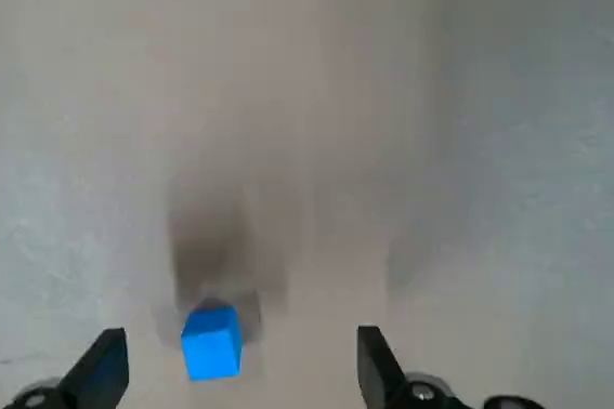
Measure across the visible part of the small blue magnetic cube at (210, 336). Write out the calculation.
Actual size: about 2.7 cm
Edges: (207, 309), (216, 378)
Size in pixels = sqrt((216 - 207)^2 + (378 - 309)^2) = 70 px
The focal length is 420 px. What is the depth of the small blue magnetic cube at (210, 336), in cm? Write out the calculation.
Distance from the camera = focal length * actual size / size in pixels = 420 * 2.7 / 70 = 16.2 cm
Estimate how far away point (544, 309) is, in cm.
18.4
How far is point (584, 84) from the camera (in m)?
0.168
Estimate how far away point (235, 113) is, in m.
0.166
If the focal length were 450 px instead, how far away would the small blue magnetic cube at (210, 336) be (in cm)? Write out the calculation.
Distance from the camera = focal length * actual size / size in pixels = 450 * 2.7 / 70 = 17.4 cm
